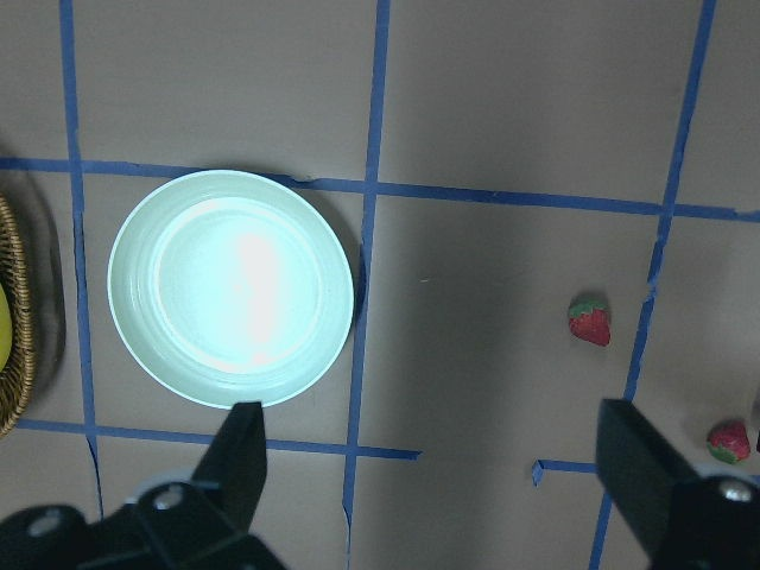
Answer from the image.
Lateral offset, tool tip to the strawberry located at (589, 320), in cm?
Answer: 14.0 centimetres to the right
If the end effector travels 12 centimetres straight along where it's pointed, does it stop short of the strawberry located at (589, 320)? (yes/no)
Answer: yes
